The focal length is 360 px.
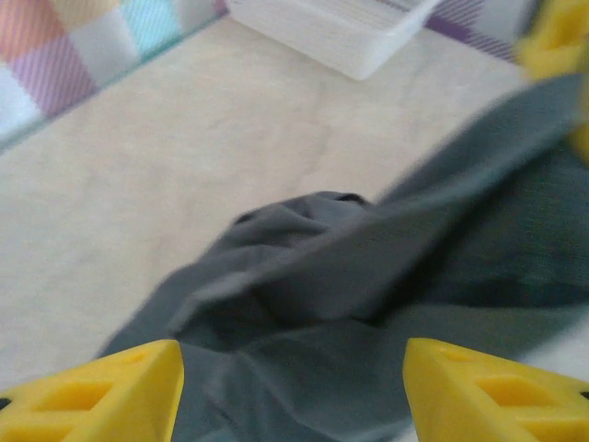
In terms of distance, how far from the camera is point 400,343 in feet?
0.462

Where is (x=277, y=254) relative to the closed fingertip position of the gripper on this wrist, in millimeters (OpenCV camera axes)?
(-12, -5, 247)

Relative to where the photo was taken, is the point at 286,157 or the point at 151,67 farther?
the point at 151,67

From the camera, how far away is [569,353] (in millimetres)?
349

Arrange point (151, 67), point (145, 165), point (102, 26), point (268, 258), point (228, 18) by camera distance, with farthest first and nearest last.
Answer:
point (228, 18)
point (151, 67)
point (102, 26)
point (145, 165)
point (268, 258)

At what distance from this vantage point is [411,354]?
8.7 centimetres

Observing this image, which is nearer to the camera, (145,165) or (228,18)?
(145,165)

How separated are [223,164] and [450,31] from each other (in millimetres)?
537

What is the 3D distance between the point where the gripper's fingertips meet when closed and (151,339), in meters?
0.270

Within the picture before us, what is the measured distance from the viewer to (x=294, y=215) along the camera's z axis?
1.151 ft

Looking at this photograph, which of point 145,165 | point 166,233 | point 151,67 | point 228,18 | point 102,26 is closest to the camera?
point 166,233

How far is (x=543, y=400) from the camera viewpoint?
0.064 m

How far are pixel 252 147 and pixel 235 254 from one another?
0.191m

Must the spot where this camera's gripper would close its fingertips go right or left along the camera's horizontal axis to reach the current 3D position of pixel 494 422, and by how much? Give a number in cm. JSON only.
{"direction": "right", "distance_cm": 3.1}

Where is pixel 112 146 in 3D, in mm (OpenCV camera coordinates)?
(-236, -101, 480)

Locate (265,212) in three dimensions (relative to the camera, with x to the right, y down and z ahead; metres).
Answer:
(-0.024, -0.010, 0.368)

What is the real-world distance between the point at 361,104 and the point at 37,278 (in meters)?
0.465

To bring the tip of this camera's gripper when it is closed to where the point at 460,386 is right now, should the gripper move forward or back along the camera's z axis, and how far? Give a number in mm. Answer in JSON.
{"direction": "back", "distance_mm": 27}

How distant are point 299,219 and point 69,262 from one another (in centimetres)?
25.8

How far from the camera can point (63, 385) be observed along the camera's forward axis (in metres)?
0.069

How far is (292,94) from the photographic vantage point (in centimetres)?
53.8

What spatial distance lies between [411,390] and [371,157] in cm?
41.5

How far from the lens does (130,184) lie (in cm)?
44.7

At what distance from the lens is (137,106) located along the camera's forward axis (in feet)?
1.707

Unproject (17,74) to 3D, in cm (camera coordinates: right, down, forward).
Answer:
(-35.1, -19.1, 46.1)

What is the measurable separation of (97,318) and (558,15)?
0.403 metres

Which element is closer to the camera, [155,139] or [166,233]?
[166,233]
